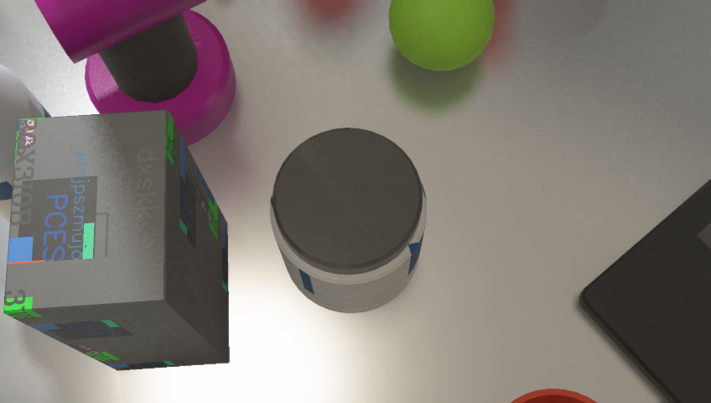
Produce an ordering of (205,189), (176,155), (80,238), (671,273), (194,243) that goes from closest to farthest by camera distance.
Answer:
(80,238) → (176,155) → (194,243) → (205,189) → (671,273)

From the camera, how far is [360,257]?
43.2 centimetres

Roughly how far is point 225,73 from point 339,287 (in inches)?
6.81

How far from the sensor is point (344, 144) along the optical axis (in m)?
0.453

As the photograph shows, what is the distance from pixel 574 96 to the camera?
0.569 meters

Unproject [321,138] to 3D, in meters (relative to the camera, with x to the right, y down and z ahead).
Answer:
(-0.018, -0.034, 0.454)

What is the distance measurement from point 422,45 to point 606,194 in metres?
0.152

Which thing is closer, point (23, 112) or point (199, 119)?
point (23, 112)

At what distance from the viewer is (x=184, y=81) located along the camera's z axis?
530 millimetres

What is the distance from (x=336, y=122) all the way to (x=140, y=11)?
17.1 centimetres

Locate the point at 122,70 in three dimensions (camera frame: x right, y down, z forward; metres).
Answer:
(-0.137, -0.077, 0.497)

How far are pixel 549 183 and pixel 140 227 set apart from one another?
287 millimetres

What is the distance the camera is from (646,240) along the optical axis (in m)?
0.522

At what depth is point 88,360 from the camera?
51.6 centimetres

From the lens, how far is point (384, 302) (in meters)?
0.512

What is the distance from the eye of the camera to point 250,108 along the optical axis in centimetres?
57.1

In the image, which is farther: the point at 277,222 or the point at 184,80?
the point at 184,80
